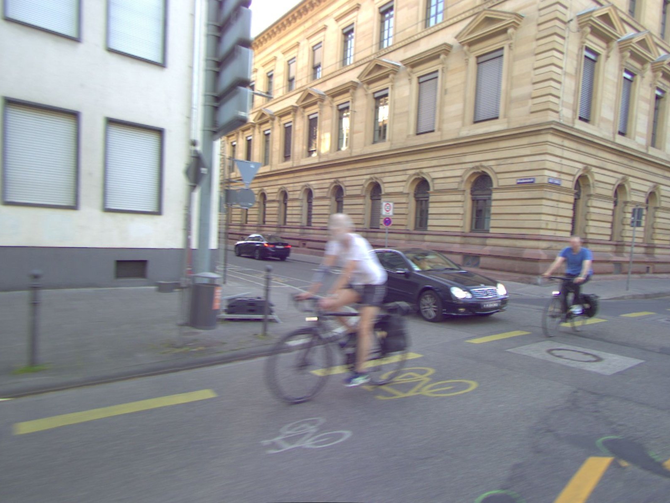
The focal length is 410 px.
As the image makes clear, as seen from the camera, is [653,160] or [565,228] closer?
[565,228]

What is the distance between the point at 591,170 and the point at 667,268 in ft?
32.4

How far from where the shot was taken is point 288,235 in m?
29.3

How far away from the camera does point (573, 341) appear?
6.75 m

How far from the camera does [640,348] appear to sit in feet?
21.3

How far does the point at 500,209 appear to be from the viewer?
1699 cm

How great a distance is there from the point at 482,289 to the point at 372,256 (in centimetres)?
466

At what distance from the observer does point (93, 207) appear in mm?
9113

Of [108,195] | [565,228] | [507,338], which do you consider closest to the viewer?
[507,338]

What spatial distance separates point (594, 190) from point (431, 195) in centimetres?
676

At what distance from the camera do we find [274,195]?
31390 mm

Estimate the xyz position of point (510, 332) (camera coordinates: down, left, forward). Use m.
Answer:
(1.36, -3.05, 7.31)

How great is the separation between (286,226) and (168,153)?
19.8 m

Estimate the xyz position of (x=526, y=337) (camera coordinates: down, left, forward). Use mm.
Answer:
(1378, -3171, 6968)

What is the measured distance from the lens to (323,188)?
87.0 feet

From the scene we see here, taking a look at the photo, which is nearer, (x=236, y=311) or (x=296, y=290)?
(x=236, y=311)

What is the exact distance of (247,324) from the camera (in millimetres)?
7076

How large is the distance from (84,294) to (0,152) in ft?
10.2

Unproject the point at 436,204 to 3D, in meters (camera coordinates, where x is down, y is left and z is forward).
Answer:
(-2.11, -4.73, 19.53)

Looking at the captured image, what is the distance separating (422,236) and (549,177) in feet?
19.5

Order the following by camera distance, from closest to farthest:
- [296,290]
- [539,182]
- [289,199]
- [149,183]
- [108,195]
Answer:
[108,195]
[149,183]
[296,290]
[539,182]
[289,199]

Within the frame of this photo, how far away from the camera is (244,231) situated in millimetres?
35054
